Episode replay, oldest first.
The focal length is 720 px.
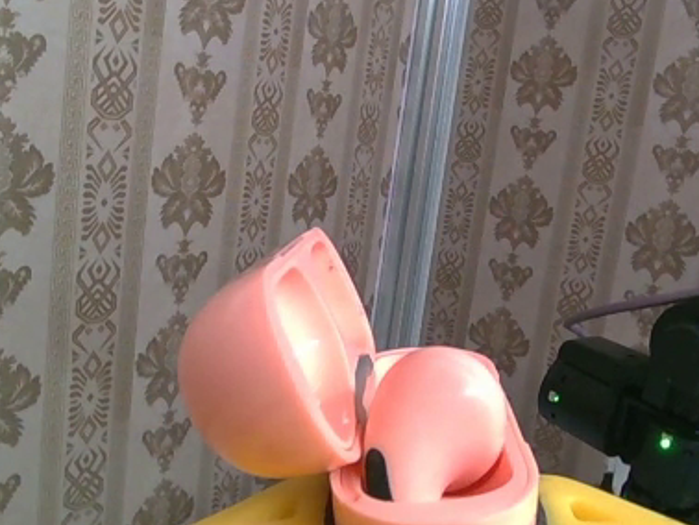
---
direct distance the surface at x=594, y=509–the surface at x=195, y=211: 49.6 centimeters
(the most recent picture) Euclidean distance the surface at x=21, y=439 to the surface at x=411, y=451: 46.6 centimeters
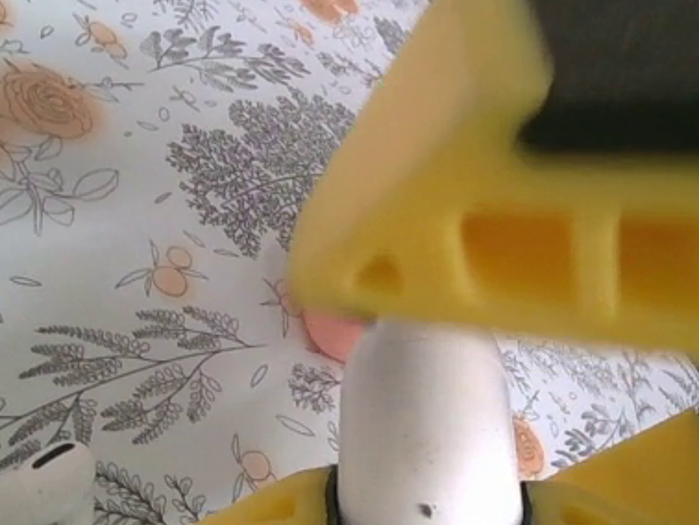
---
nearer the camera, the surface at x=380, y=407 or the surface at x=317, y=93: the surface at x=380, y=407
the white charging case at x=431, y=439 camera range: 7.9 centimeters
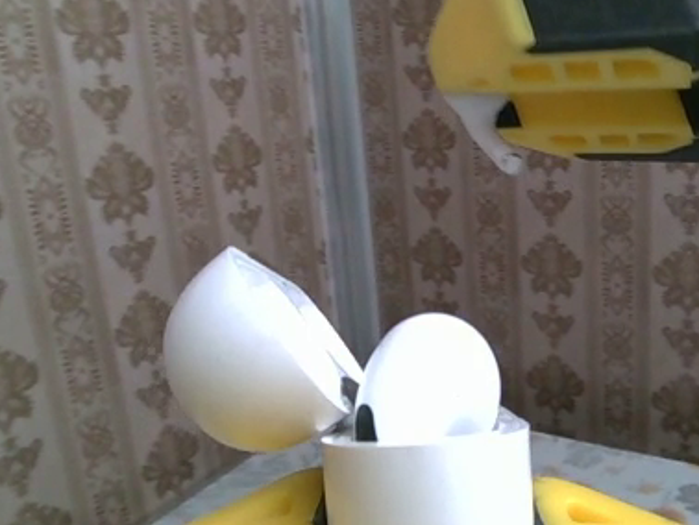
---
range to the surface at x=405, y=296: 87.7 centimeters
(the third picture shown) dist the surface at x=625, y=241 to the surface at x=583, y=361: 14.4 centimeters
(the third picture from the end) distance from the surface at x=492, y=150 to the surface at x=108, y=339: 40.7 centimeters
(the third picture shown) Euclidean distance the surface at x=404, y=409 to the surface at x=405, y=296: 81.0 centimeters
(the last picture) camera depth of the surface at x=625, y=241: 69.0 centimeters
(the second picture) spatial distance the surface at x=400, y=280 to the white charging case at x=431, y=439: 2.3 centimeters
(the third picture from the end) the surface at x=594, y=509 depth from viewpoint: 7.8 centimeters
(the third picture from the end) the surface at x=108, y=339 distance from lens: 51.1 centimeters
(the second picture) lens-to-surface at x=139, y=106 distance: 26.0 centimeters
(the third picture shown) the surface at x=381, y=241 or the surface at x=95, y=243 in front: the surface at x=95, y=243
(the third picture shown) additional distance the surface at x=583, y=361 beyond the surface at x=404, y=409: 68.4 centimeters
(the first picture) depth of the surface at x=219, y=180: 56.1 centimeters
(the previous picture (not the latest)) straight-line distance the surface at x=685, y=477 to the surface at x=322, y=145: 23.8 centimeters
